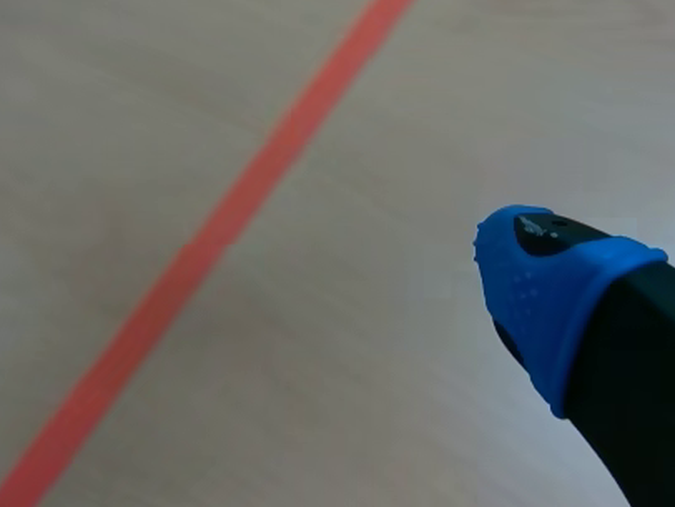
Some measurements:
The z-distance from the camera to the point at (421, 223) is 30.1cm.
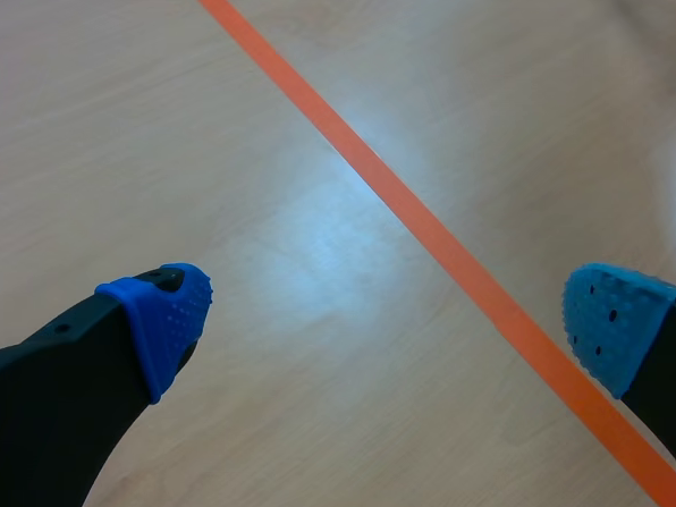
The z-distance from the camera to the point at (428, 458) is 21.6cm.
